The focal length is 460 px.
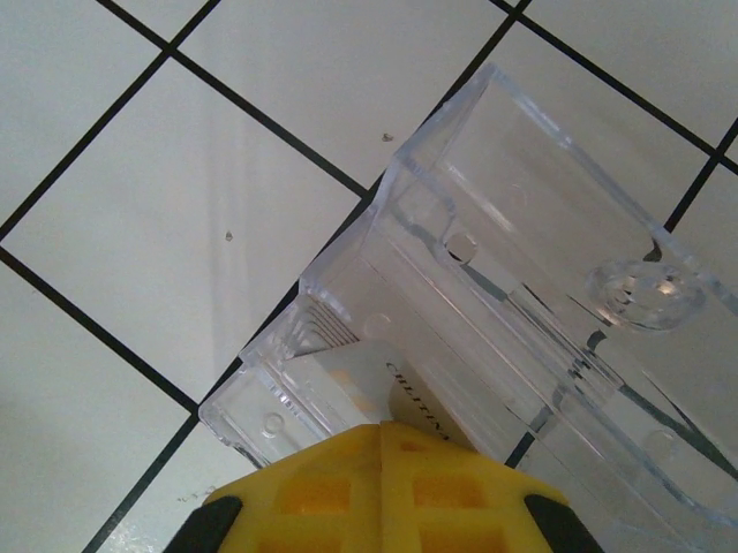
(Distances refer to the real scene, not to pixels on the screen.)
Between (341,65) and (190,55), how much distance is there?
0.196ft

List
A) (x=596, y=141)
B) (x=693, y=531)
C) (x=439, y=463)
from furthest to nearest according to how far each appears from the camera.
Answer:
(x=596, y=141) > (x=693, y=531) > (x=439, y=463)

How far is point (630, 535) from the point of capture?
0.155 metres

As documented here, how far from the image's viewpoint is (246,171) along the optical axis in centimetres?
17.3

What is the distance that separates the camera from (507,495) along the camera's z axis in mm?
63

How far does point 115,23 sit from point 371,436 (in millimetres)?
191

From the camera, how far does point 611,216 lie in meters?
0.176

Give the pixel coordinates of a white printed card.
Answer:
(369, 386)

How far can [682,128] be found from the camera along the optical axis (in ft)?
0.595

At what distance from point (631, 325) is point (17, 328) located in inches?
8.87

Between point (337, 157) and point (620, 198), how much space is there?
0.112 meters

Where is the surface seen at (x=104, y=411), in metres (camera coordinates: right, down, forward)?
(-0.094, 0.046, 0.160)

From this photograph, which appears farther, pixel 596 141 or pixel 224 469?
pixel 596 141

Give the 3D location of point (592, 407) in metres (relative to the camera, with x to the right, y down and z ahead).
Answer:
(0.080, 0.045, 0.163)

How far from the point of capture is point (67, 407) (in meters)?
0.160

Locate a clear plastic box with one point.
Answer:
(519,254)

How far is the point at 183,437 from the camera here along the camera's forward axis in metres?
0.160

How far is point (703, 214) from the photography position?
0.580 feet

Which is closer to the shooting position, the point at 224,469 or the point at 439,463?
the point at 439,463
